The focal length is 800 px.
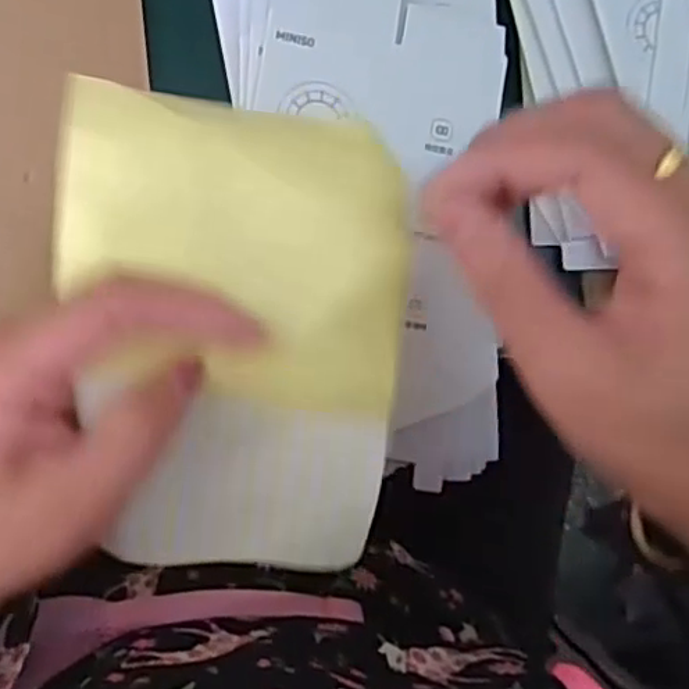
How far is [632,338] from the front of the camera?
0.226 meters

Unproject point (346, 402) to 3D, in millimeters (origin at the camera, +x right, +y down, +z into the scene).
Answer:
(-1, 18, 276)

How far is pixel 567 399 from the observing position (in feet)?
0.784

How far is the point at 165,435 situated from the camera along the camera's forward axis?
25.0 centimetres

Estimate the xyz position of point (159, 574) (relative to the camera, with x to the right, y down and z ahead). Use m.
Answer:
(-0.096, 0.113, 0.409)

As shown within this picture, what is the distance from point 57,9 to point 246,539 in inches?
10.62

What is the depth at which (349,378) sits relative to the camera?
272mm

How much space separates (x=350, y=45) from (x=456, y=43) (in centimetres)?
5.2

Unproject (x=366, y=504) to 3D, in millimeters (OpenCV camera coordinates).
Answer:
(5, 54, 291)

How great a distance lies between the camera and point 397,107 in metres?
0.374

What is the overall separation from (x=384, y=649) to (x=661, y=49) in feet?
1.004

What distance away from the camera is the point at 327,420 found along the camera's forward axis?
27.8 cm

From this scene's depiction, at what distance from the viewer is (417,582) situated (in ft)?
1.432

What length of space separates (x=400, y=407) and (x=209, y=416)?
13.1cm

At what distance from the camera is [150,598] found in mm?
402

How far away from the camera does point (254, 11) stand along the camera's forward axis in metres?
0.361
